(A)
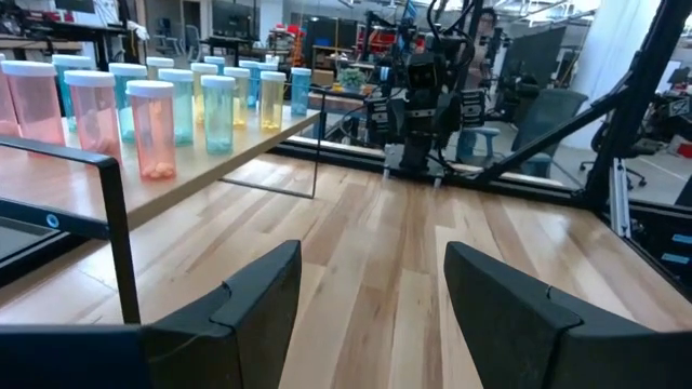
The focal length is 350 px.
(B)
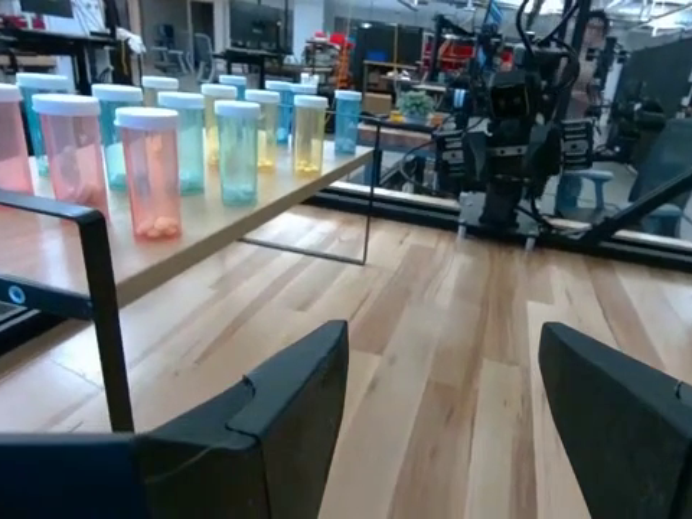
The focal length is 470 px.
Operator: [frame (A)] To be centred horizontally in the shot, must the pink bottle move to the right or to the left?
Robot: right
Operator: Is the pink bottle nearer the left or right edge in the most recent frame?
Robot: left
